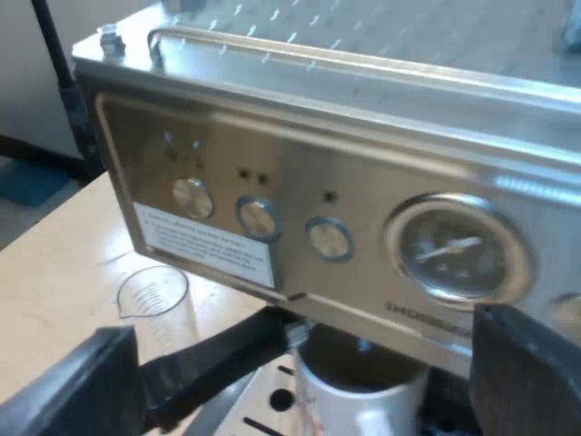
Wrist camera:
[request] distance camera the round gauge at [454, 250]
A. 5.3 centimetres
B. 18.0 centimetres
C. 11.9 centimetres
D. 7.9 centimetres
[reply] B. 18.0 centimetres
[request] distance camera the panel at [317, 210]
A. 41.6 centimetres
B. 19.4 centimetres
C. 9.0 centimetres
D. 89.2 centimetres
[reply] B. 19.4 centimetres
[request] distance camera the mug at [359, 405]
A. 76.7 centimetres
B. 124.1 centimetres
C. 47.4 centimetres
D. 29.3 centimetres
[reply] D. 29.3 centimetres
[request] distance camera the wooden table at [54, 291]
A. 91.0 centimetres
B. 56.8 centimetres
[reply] B. 56.8 centimetres
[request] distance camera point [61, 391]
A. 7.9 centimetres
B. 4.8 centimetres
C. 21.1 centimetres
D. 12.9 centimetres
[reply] A. 7.9 centimetres
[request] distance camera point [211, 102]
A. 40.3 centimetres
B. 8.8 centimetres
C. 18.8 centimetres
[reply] C. 18.8 centimetres
